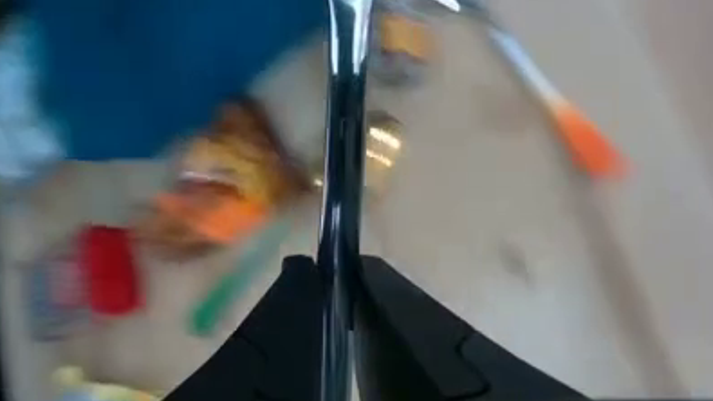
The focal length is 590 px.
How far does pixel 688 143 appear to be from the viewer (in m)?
0.285

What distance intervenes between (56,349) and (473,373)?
0.491 m

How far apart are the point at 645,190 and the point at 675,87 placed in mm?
50

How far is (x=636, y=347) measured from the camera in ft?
0.940

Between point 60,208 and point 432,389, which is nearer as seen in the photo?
point 432,389

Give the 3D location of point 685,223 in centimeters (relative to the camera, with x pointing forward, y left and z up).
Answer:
(28.2, -14.7, -1.0)

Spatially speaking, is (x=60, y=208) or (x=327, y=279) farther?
(x=60, y=208)

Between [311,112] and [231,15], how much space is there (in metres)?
0.104

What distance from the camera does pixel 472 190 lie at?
32.7 cm

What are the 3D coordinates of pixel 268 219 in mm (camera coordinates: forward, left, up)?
(384, 59, -12)

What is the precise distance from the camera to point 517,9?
325 millimetres

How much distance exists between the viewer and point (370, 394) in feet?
0.316

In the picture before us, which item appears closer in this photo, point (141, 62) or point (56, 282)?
point (56, 282)

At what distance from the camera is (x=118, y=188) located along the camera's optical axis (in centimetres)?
45.2

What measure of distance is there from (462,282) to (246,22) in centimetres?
23.1

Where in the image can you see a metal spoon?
[340,85]

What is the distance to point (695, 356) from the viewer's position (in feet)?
0.906

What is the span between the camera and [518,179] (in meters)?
0.316
